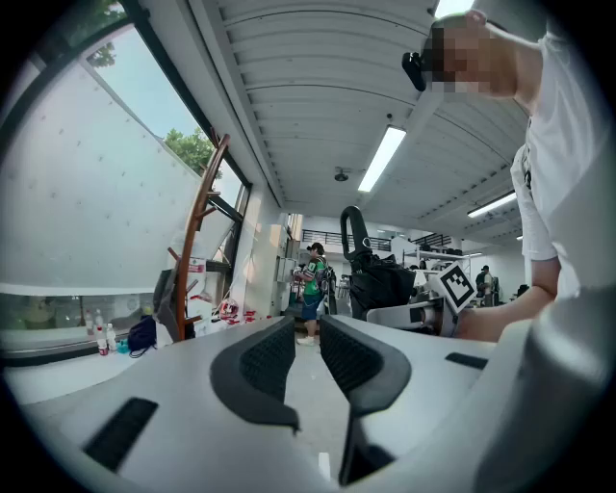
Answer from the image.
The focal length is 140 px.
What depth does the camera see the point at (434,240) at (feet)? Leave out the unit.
15.6
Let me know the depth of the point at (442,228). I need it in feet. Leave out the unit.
10.2
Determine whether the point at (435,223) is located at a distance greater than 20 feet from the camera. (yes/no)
no
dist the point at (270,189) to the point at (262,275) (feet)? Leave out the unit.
5.3
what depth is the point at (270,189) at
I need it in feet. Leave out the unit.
8.6
